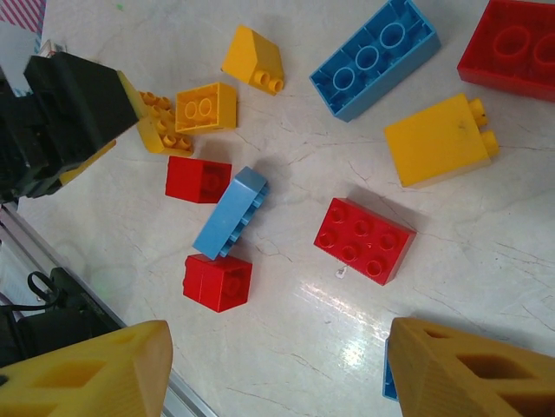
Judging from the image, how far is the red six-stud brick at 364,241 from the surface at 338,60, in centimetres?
10.5 cm.
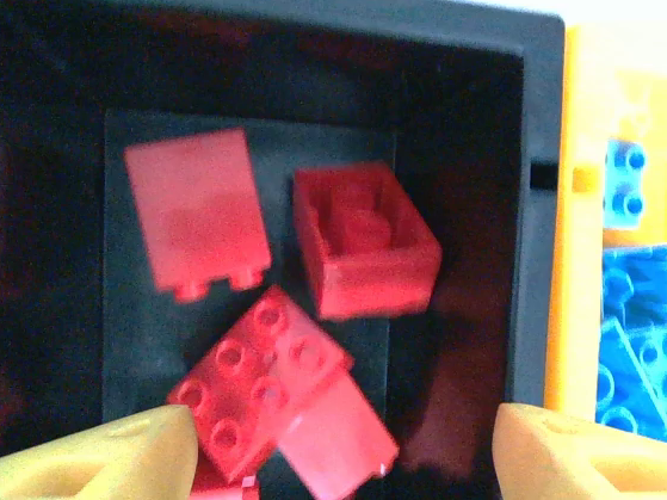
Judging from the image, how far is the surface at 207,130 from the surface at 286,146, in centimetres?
2.7 cm.
